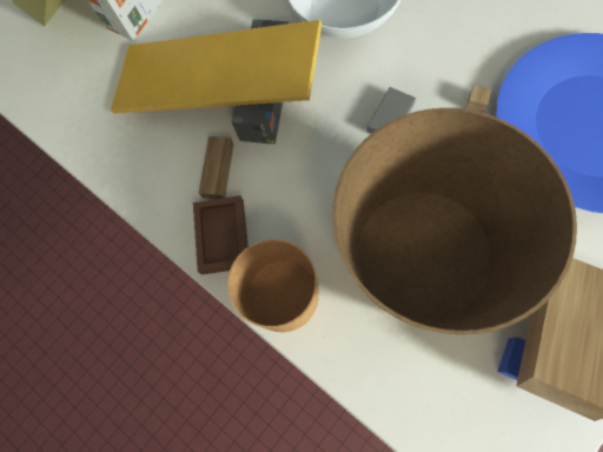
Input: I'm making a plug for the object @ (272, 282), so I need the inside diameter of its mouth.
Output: roughly 8 cm
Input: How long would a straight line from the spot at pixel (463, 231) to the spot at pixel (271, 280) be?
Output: roughly 21 cm
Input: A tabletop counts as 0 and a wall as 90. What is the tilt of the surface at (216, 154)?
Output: roughly 0 degrees
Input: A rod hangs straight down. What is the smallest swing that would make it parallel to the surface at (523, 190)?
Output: roughly 9 degrees
